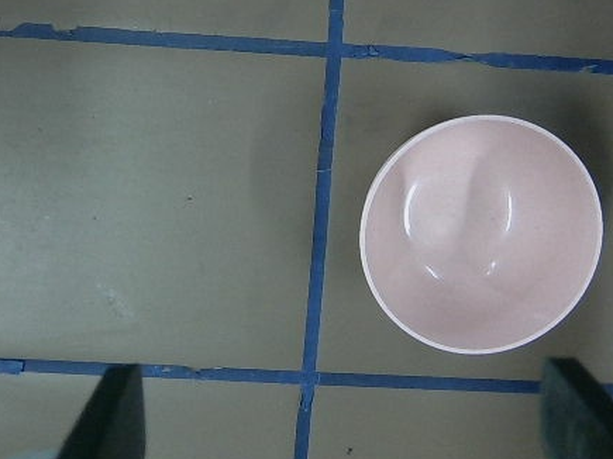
Please work out how wide the bowl near x=484, y=231 is. Round it.

0.15 metres.

